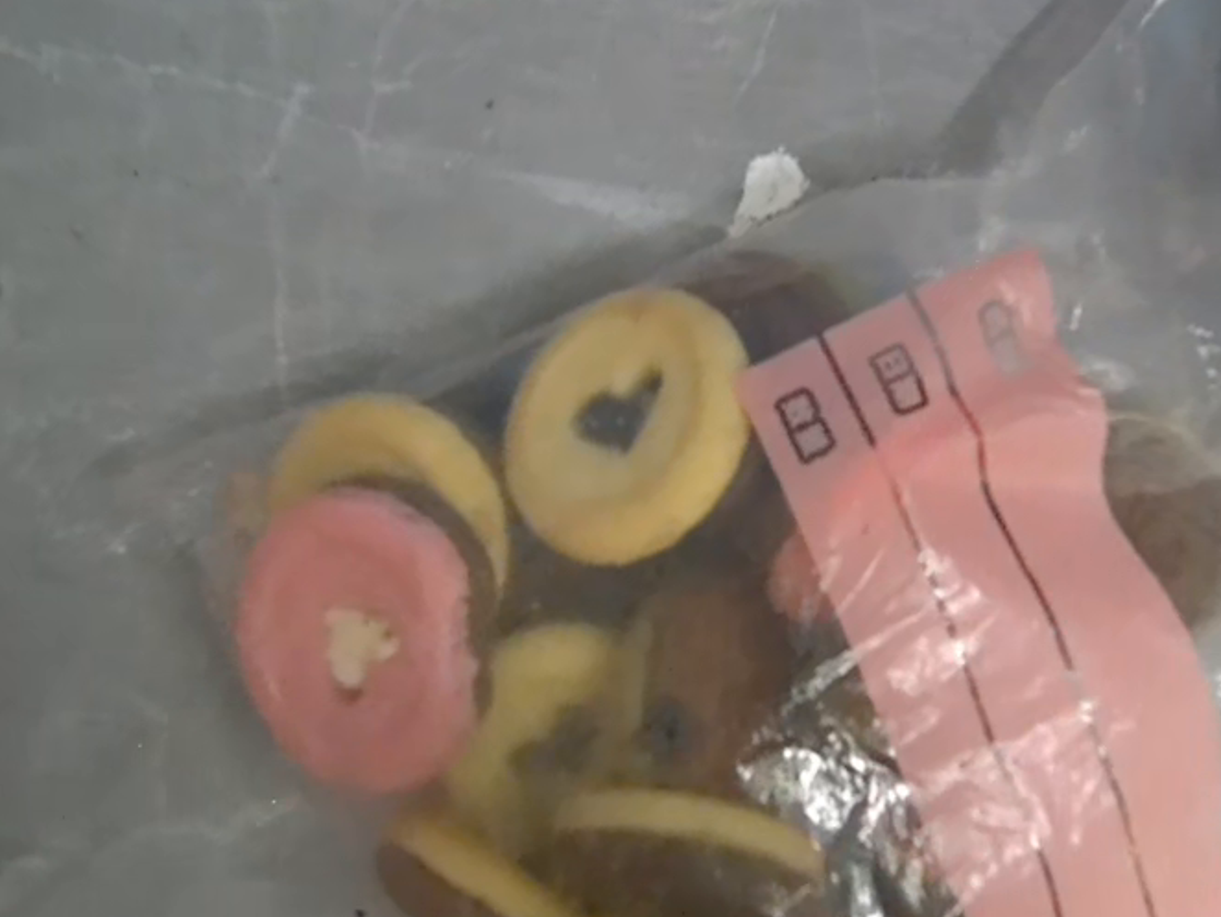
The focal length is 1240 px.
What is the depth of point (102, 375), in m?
0.151
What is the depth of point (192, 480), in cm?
15.4
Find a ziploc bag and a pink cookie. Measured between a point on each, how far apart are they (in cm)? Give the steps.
Ziploc bag: at (891, 659), depth ~ 12.6 cm
Pink cookie: at (351, 604), depth ~ 13.2 cm
Offset in the image plane ~ 5.7 cm
Depth offset = 13.2 - 12.6 = 0.6 cm
Straight-line distance = sqrt(offset in the image plane**2 + depth offset**2) = sqrt(5.7**2 + 0.6**2) = 5.7 cm
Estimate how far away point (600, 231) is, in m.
0.158
